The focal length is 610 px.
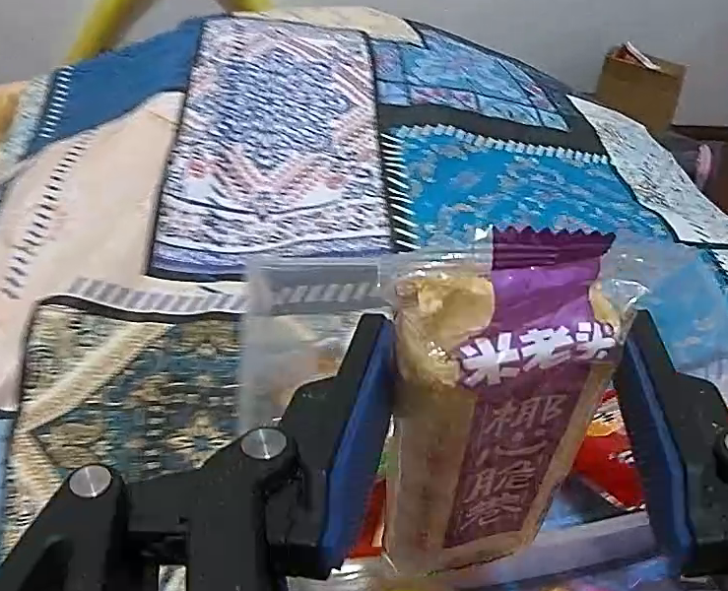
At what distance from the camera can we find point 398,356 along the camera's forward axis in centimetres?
11.4

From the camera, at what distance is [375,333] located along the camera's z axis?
0.116 m

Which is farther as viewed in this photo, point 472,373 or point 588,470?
point 588,470

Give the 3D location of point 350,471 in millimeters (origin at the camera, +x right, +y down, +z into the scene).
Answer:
(-3, 26, 89)

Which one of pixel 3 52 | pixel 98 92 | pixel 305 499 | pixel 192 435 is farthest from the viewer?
pixel 3 52

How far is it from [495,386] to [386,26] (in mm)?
602

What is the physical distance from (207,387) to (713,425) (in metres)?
0.298

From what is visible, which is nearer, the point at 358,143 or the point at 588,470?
the point at 588,470

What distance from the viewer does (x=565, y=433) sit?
11.8cm

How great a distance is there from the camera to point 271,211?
0.435 meters

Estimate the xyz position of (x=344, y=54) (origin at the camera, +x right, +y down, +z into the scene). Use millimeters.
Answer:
(-24, -218, 527)

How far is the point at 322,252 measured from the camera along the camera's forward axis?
402 millimetres

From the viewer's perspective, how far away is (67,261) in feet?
1.223

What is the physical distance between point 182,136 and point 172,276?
12.5 centimetres

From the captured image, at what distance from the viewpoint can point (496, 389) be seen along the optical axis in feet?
0.342

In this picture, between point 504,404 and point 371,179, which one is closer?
point 504,404

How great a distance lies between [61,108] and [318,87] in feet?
0.972

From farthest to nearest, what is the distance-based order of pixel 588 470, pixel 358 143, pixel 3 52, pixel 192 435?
pixel 3 52 > pixel 358 143 > pixel 192 435 > pixel 588 470

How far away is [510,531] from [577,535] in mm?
85

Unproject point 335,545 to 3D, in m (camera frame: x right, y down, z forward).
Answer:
(-0.005, 0.034, 0.077)

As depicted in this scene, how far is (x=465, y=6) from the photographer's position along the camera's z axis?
1.307m

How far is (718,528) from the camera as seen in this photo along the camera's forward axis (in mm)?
64

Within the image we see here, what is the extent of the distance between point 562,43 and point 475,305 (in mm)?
1541
